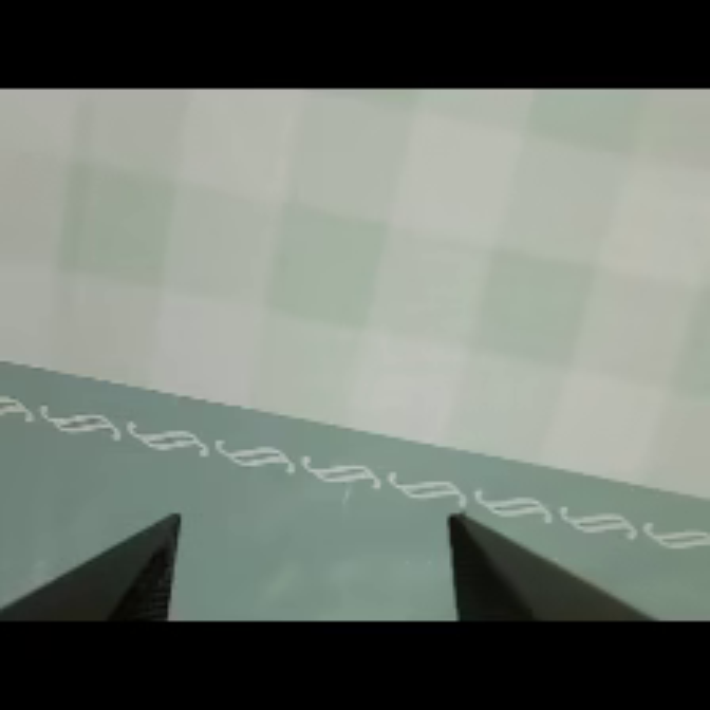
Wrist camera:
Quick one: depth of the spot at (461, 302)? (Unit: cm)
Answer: 27.5
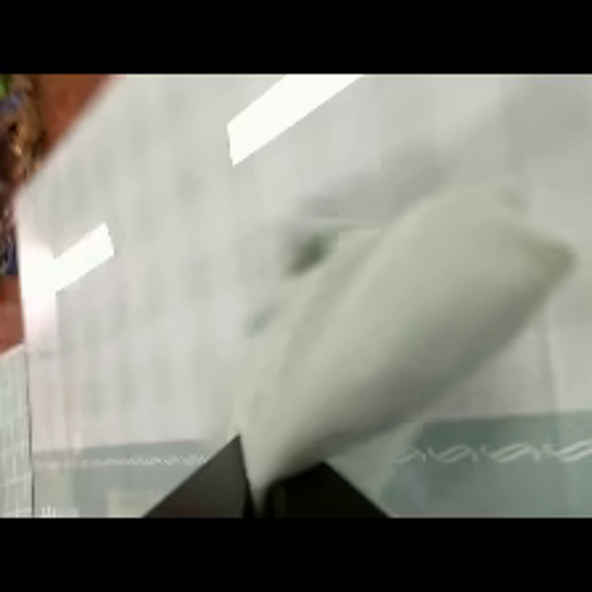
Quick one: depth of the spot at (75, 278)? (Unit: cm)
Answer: 72.8
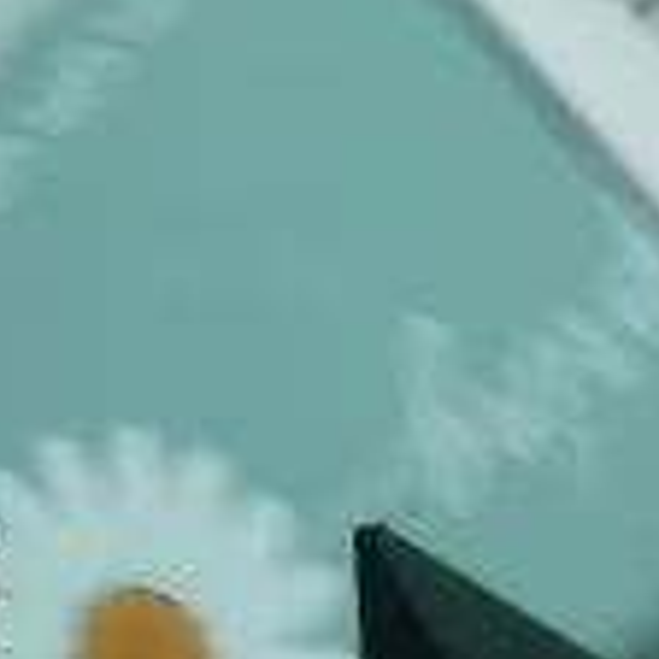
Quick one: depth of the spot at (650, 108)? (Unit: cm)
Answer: 34.5
